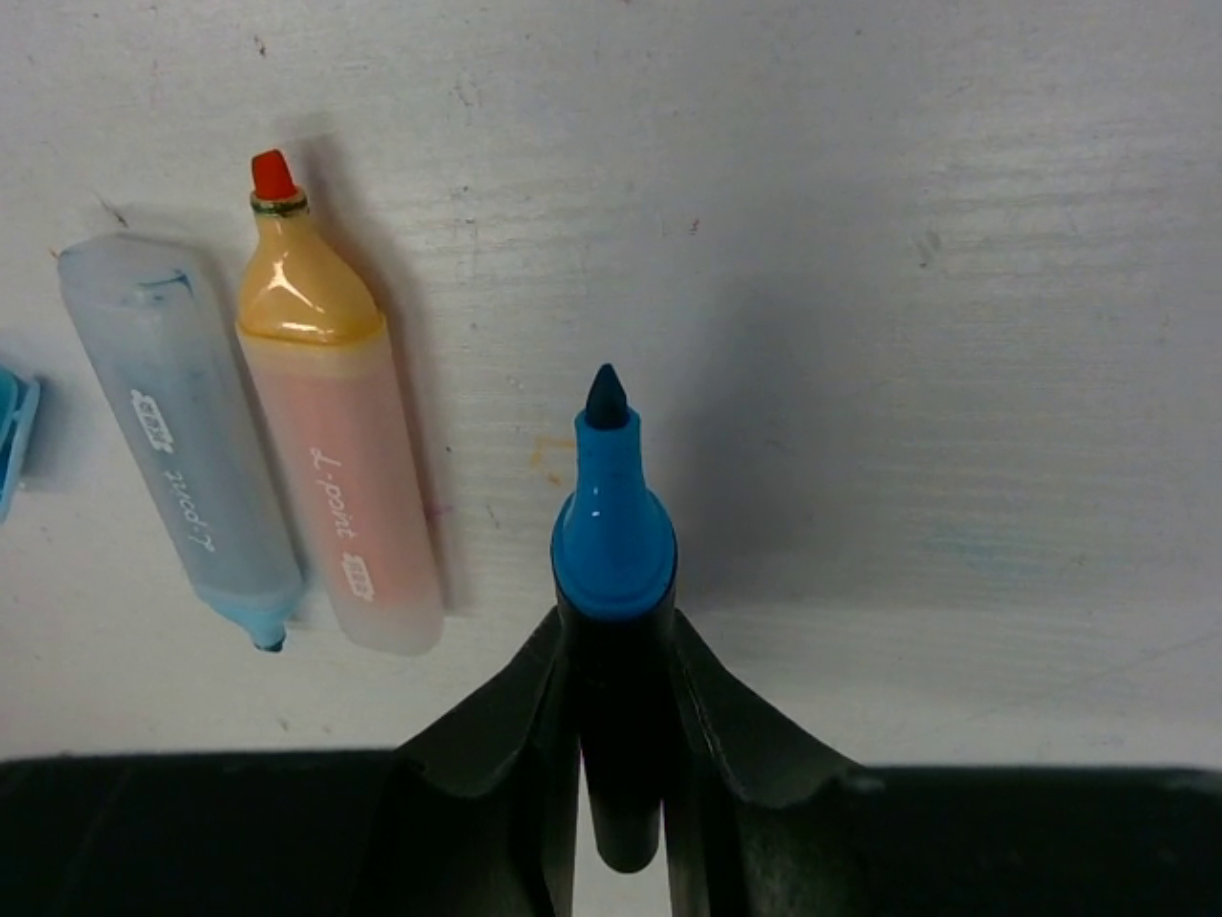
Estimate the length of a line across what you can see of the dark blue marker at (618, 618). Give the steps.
Real size ≈ 1.5 cm
Endpoints: (564, 618), (673, 618)
Size in the image = 673 − 564 = 109 px
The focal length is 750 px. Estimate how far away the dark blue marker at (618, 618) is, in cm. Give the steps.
Distance = focal length × real size / size in the image = 750 × 1.5 / 109 = 10.3 cm
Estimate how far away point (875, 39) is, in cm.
8.6
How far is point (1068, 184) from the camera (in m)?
0.092
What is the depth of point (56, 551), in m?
0.187
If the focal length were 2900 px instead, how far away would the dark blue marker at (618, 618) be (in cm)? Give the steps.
Distance = focal length × real size / size in the image = 2900 × 1.5 / 109 = 39.9 cm
